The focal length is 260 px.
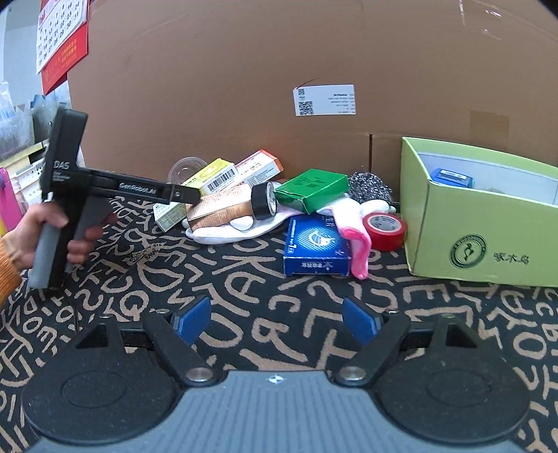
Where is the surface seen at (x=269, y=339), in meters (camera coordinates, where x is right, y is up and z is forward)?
(-0.008, -0.074, 0.180)

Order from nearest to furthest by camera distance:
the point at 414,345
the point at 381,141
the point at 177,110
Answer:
the point at 414,345 < the point at 381,141 < the point at 177,110

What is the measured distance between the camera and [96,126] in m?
0.466

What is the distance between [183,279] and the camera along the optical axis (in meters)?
0.245

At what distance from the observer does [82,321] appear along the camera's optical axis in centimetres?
19.7

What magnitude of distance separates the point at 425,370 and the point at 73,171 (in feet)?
0.936

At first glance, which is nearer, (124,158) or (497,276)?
(497,276)

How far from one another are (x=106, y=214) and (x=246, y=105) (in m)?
0.252

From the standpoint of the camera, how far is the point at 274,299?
0.214 meters

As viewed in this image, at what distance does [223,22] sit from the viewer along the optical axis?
0.285 meters

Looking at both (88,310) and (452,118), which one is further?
(452,118)

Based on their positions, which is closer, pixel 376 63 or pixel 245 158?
pixel 376 63

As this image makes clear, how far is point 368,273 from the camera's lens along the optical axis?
0.748 feet

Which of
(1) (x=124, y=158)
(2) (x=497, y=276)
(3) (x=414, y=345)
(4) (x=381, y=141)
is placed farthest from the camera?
(1) (x=124, y=158)

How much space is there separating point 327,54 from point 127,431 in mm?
386

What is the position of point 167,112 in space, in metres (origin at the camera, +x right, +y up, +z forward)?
(-0.204, 0.228, 0.396)

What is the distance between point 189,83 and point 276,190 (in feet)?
0.834

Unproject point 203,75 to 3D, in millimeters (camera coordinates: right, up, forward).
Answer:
(-122, 262, 342)

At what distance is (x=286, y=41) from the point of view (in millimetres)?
283

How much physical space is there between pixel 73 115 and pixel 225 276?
0.228 m

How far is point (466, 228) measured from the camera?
17.4 centimetres

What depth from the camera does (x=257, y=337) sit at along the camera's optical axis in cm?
18.2

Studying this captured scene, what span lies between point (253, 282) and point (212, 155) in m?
0.271
